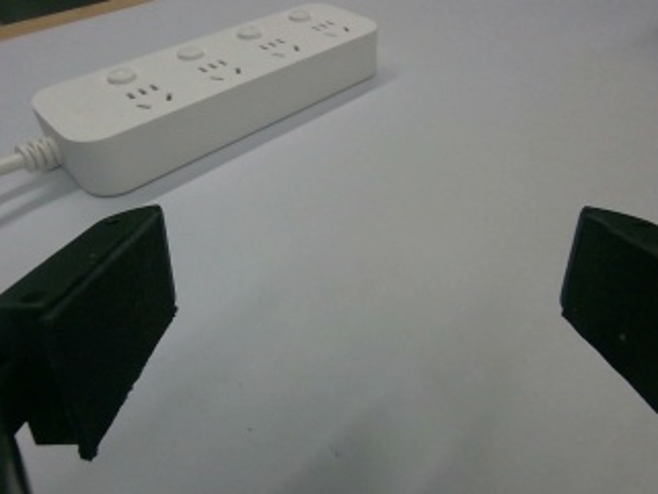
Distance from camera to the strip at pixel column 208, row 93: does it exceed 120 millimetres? yep
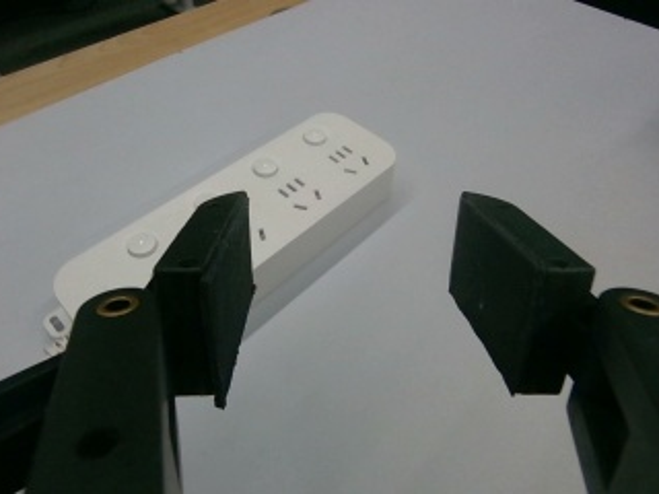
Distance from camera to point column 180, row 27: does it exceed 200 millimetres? yep
